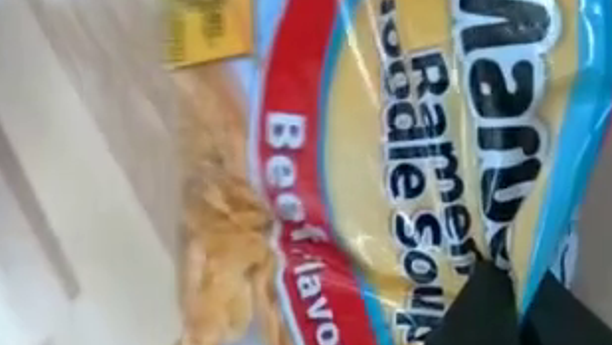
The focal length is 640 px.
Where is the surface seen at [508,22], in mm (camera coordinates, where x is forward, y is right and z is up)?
(93, 30, 23)

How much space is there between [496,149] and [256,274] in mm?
57

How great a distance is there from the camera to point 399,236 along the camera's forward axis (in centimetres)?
10.9

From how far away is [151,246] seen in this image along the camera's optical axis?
0.218 metres

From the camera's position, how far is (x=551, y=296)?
0.084m

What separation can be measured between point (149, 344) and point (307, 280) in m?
0.114

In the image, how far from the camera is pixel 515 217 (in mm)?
92

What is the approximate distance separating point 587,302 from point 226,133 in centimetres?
8.2

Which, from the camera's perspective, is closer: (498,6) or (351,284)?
(498,6)

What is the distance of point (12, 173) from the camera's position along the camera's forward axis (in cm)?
27.7

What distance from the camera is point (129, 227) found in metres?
0.226

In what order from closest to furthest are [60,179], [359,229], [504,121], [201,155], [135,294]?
[504,121] < [359,229] < [201,155] < [135,294] < [60,179]

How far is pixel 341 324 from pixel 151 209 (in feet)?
0.385

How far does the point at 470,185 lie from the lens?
0.098 metres

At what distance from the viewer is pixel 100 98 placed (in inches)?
9.41

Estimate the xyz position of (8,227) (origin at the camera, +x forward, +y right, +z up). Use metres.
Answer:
(0.277, -0.114, -0.022)

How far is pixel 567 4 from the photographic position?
87mm

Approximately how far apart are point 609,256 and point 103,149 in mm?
175

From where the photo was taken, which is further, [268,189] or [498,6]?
[268,189]

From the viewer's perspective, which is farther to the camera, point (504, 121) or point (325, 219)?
point (325, 219)

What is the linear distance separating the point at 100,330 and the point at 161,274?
3.9 cm

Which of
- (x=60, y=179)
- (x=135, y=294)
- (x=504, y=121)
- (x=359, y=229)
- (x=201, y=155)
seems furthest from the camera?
(x=60, y=179)

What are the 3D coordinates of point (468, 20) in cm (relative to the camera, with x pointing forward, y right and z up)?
(9.7, 2.5, 2.4)
